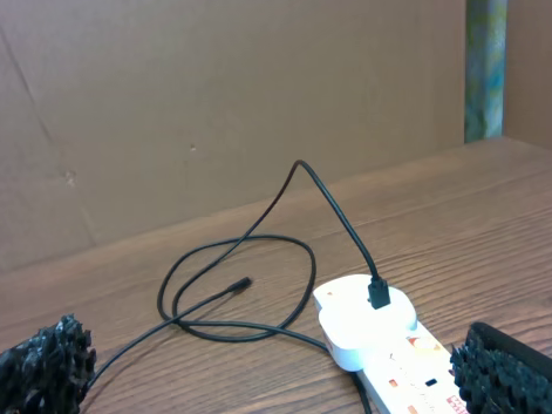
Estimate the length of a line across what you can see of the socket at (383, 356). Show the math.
Physical size ≈ 6.3 cm
Edge pixels: (358, 375), (424, 327)
Size in the image = sqrt((424 - 358)^2 + (375 - 327)^2) = 82 px
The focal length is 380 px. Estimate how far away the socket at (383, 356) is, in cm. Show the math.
Depth = focal length * physical size / size in the image = 380 * 6.3 / 82 = 29.2 cm
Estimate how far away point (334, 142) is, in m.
0.63
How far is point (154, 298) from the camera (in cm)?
44.7
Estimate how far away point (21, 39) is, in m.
0.50
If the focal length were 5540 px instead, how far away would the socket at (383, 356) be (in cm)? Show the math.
Depth = focal length * physical size / size in the image = 5540 * 6.3 / 82 = 425.6 cm
